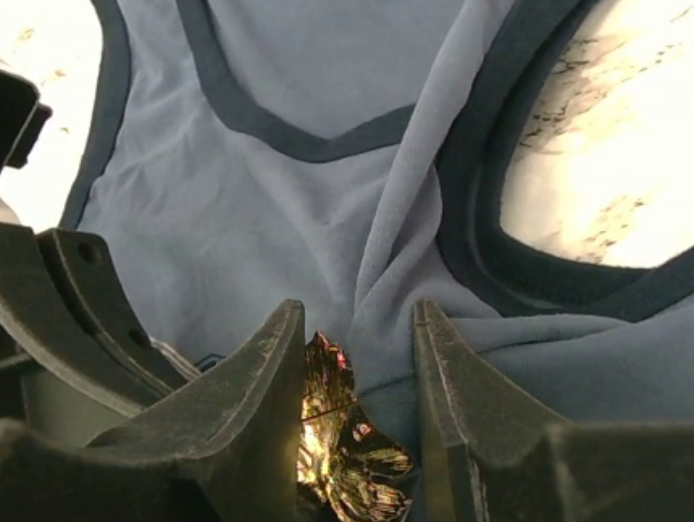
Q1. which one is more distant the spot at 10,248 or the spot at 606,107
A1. The spot at 606,107.

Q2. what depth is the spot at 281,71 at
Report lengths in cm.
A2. Roughly 28.1 centimeters.

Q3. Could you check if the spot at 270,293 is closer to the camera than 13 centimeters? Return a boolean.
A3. False

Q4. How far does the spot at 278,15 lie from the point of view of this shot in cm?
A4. Roughly 28.8 centimeters.

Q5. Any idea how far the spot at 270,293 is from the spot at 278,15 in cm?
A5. Roughly 13.3 centimeters.

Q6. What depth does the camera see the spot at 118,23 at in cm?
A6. Roughly 32.5 centimeters.

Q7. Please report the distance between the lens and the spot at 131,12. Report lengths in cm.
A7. Roughly 32.1 centimeters.

